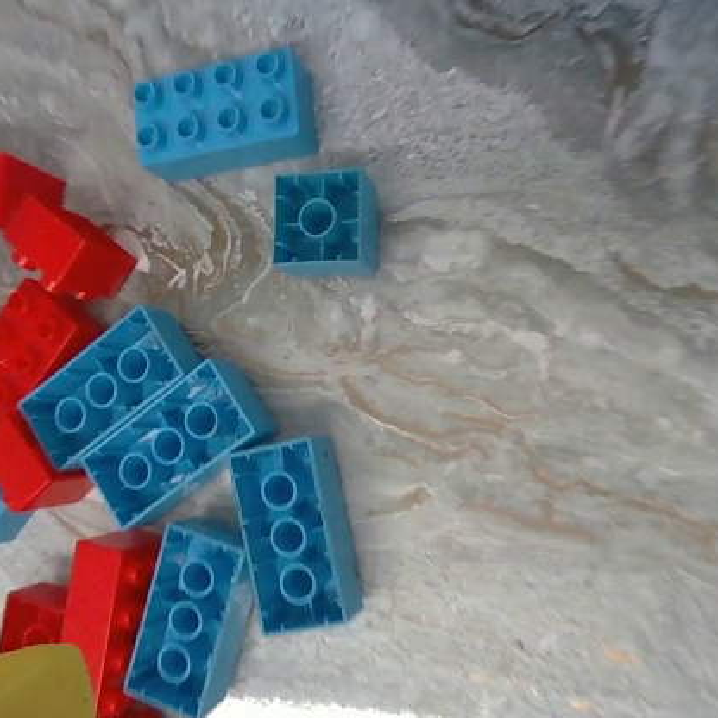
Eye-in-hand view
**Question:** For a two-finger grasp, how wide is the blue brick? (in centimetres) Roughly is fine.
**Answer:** 4

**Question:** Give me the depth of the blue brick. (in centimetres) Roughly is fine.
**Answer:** 24

